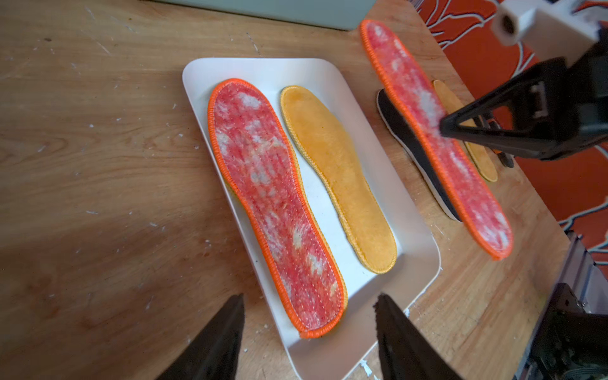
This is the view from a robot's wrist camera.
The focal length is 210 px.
the red-and-white mottled insole @ <254, 155> width, estimated (centimeters) ... 6
camera-to-red-and-white mottled insole @ <254, 155> distance (centimeters) ... 20
the red-and-white mottled insole @ <254, 155> longest visible dimension (centimeters) ... 23
